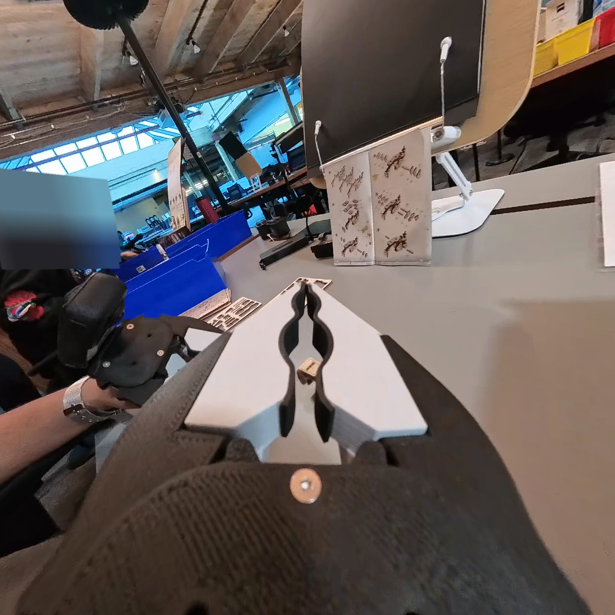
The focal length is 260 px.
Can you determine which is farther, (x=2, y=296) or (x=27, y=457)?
(x=2, y=296)

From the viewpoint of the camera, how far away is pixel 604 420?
5.74 inches

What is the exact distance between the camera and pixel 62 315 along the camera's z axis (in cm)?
16.9

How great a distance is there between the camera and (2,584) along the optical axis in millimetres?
183

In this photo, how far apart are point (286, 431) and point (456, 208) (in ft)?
1.641

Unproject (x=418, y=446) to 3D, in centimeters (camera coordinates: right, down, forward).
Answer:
(2.6, 3.3, 6.0)

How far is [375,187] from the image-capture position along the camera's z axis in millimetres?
376

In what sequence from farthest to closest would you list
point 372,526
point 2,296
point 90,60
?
point 90,60 > point 2,296 > point 372,526

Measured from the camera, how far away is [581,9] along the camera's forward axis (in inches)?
44.56

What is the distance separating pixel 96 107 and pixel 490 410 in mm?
7323

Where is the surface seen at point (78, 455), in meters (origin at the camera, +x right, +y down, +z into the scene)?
(-1.309, 0.843, 1.474)

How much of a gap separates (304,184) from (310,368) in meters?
2.432

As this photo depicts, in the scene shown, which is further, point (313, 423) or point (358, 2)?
point (358, 2)

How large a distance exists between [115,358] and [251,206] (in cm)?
322.8

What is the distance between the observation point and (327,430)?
77 mm

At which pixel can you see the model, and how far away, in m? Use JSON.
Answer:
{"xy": [308, 368], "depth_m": 0.220}

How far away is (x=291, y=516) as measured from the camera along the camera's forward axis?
0.046 meters

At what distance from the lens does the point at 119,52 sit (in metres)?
4.181
